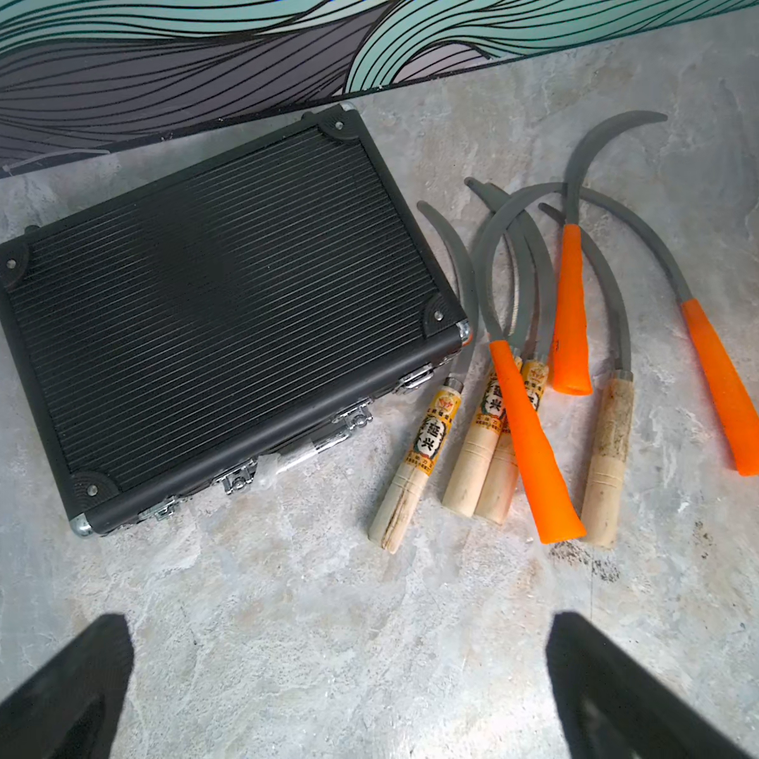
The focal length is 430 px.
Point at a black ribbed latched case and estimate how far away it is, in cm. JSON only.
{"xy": [229, 304], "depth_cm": 30.0}
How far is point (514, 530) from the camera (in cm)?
33.8
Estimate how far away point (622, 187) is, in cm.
40.4
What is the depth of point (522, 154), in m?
0.407
